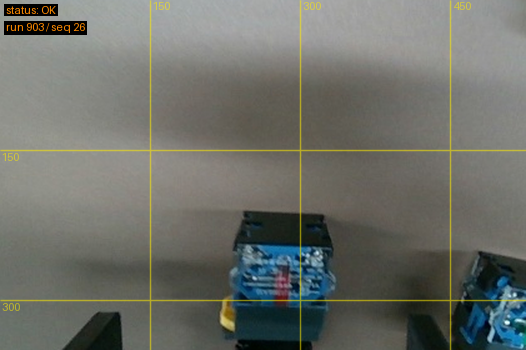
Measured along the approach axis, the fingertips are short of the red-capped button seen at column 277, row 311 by 1 cm.
